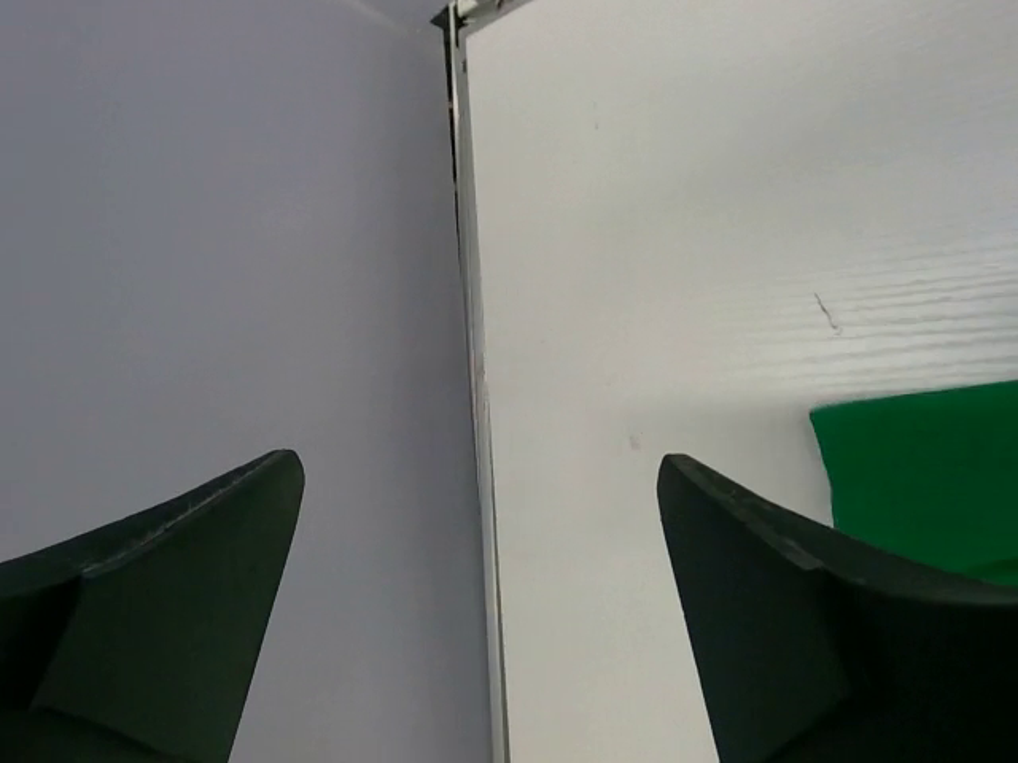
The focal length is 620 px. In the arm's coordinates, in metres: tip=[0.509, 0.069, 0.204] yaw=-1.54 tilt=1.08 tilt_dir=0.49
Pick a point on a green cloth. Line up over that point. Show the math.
Green cloth: at (920, 464)
Spot straight below the gripper: (733, 437)
Offset right in the picture ≈ 0.072 m
Offset up in the picture ≈ -0.007 m
Picture right, in the arm's axes = (cos(yaw), sin(yaw)) = (cos(-1.54), sin(-1.54)) = (0.031, -1.000)
Picture up, in the arm's axes = (-sin(yaw), cos(yaw)) = (1.000, 0.031)
Move = offset right · picture right + offset up · picture up = 0.072 · (0.031, -1.000) + (-0.007) · (1.000, 0.031) = (-0.005, -0.072) m
Goal = tip + move = (0.509, 0.069) + (-0.005, -0.072) = (0.504, -0.003) m
Distance to move = √((-0.005)² + (-0.072)²) = 0.072 m
Lined up before moving (within 0.02 m)? 0.072 ≥ 0.02, so no
